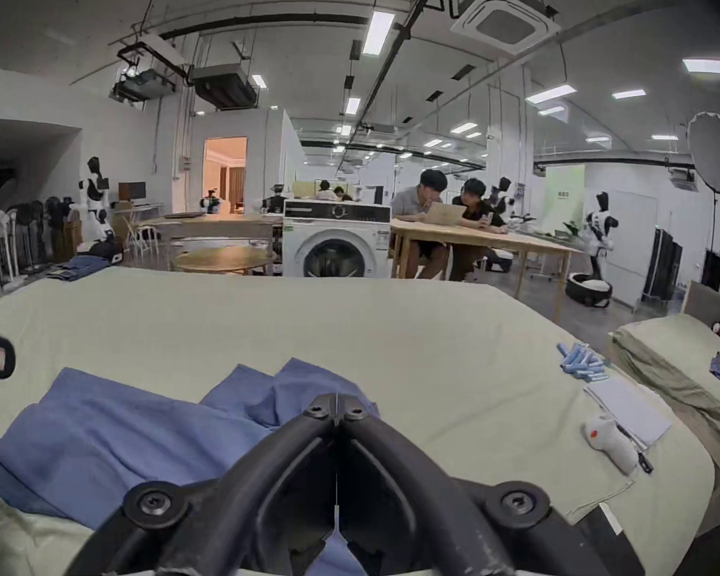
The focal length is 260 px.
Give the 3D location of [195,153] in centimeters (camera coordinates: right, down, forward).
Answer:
(-389.0, -322.3, 489.1)

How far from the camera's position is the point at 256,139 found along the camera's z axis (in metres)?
5.153

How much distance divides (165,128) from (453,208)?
243.58 inches

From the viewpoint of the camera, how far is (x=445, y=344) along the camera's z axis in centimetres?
55.1

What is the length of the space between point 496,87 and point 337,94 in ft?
15.510

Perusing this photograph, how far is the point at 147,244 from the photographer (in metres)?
3.444

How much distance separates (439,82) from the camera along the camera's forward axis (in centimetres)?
634.4

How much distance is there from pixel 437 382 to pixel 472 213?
6.828 ft

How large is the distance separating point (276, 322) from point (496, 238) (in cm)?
149.7

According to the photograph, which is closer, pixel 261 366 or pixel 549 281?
pixel 261 366

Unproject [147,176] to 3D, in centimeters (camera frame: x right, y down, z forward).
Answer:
(-471.9, -250.2, 419.7)

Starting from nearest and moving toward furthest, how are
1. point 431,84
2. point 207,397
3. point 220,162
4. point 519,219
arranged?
1. point 207,397
2. point 519,219
3. point 220,162
4. point 431,84

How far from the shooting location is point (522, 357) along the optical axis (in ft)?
1.677

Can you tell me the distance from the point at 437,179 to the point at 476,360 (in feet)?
6.080

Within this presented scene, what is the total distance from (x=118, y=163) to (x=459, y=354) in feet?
20.308

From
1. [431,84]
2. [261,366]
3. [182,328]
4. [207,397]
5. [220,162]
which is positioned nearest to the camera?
[207,397]

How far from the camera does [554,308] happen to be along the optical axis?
258.1 cm

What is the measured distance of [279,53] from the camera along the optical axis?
4.761m

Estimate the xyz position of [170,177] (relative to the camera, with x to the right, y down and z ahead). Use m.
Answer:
(-4.150, -2.439, 4.424)

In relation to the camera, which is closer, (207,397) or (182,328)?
(207,397)

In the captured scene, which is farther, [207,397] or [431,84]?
[431,84]

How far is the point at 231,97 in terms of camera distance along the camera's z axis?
4104mm

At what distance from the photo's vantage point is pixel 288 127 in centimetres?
578.0
